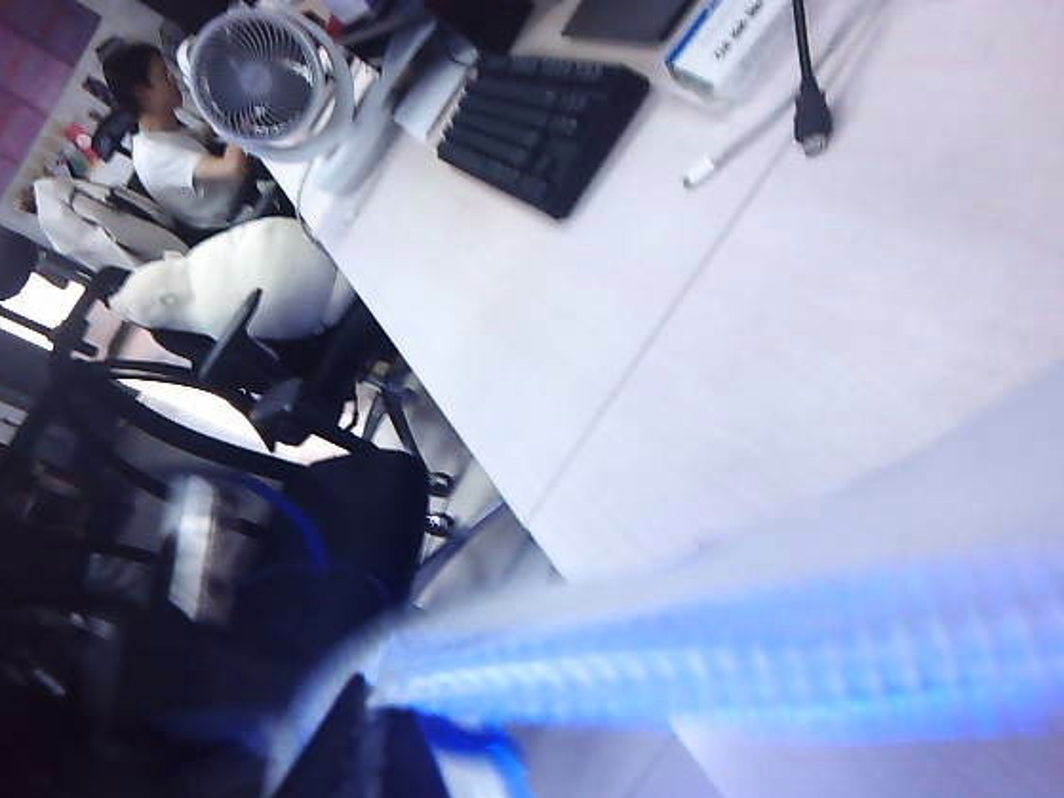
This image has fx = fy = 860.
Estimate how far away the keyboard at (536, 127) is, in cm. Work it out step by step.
Physical span ≈ 12.9 cm
Opposite edges: (504, 190), (570, 61)
Span in pixels = √((570 - 504)² + (190 - 61)²) = 145 px
Distance from the camera = focal length × physical span / span in pixels = 860 × 12.9 / 145 = 76.5 cm
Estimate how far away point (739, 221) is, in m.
0.544
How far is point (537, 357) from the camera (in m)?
0.669
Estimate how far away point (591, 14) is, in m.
0.888
